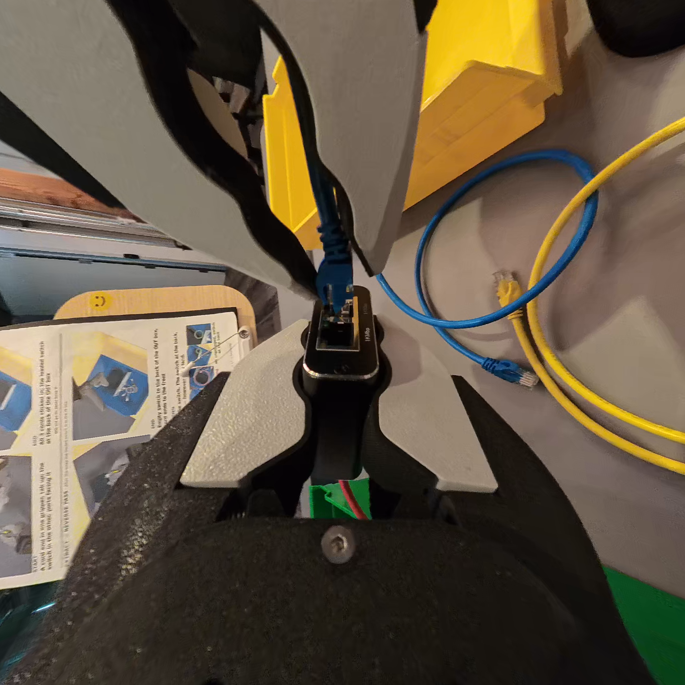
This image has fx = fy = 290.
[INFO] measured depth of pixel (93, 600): 0.045 meters
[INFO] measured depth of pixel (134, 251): 3.557 meters
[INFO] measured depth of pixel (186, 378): 0.367 meters
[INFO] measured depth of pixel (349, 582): 0.045 meters
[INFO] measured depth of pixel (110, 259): 3.429 meters
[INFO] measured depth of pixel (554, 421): 0.208 meters
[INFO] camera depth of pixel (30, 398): 0.333 meters
